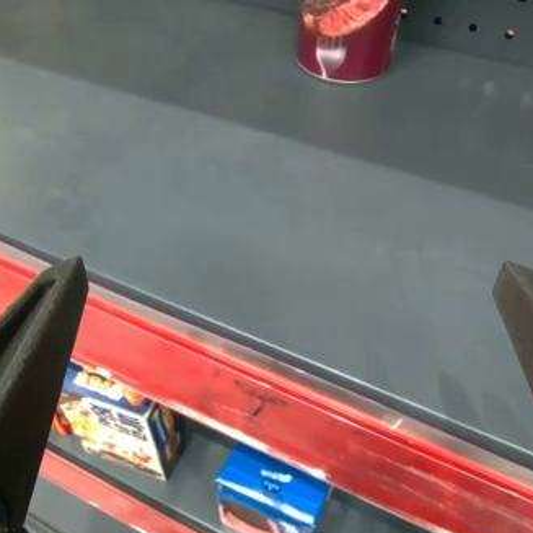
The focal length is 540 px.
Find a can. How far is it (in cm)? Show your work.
Pixel: (349, 38)
Endpoints: (297, 41), (395, 41)
Size in pixels = 395 − 297 = 98 px
Physical size ≈ 6.6 cm
Depth = focal length × physical size / size in pixels = 540 × 6.6 / 98 = 36.4 cm
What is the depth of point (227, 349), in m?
0.23
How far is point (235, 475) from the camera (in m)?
0.44
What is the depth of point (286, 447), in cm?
23.0
